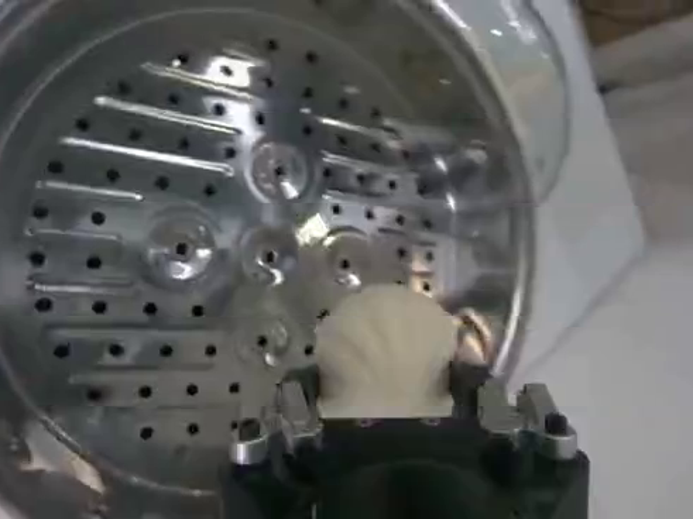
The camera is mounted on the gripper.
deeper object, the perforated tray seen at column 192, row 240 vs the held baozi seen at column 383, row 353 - the perforated tray
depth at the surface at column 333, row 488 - 11.0 centimetres
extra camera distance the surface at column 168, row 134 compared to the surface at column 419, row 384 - 6.9 centimetres
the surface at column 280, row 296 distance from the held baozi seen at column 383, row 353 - 11.4 centimetres
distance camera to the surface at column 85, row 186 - 24.1 centimetres
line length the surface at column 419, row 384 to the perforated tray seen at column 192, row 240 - 15.2 centimetres
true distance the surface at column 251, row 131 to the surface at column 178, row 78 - 4.7 centimetres
